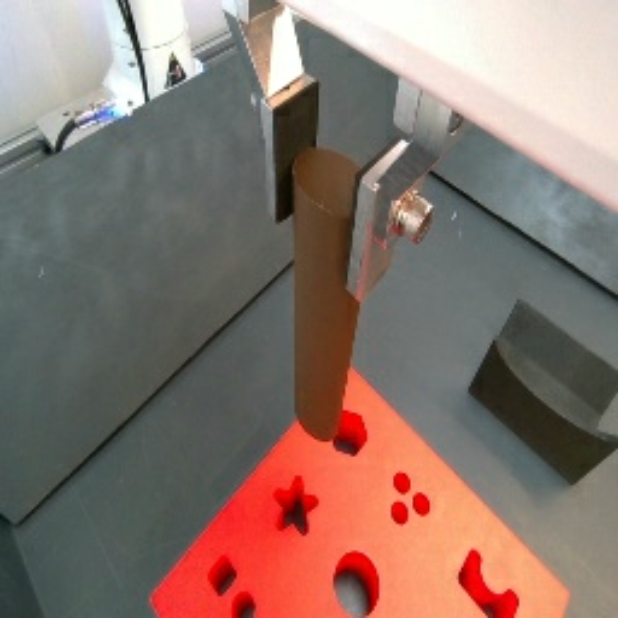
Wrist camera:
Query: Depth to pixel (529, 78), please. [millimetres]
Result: 61
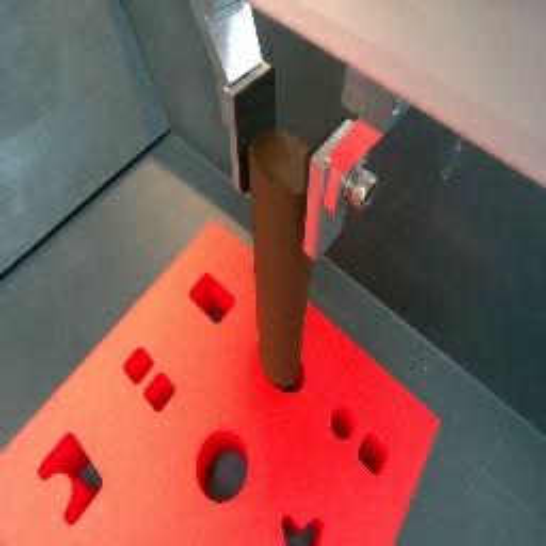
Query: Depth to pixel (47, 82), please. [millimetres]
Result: 368
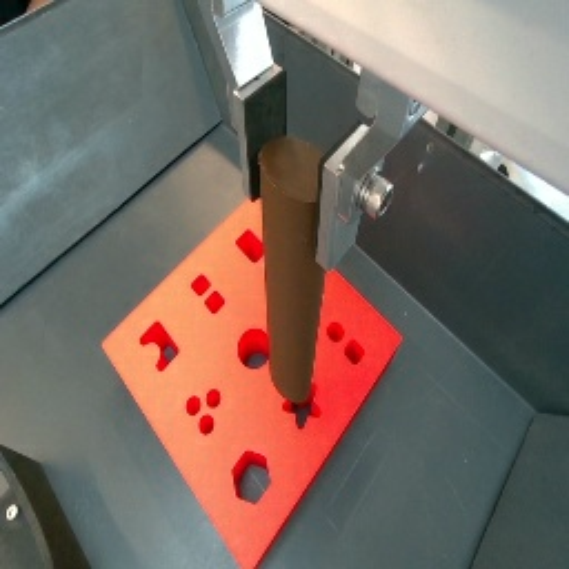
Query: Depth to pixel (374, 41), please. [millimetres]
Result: 73
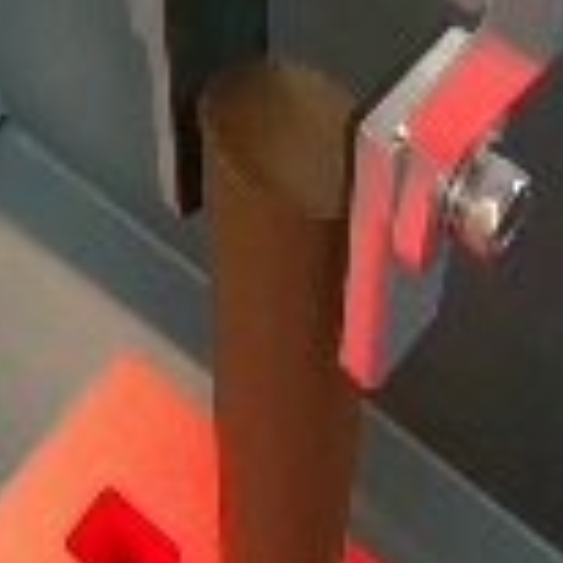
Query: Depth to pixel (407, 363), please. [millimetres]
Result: 357
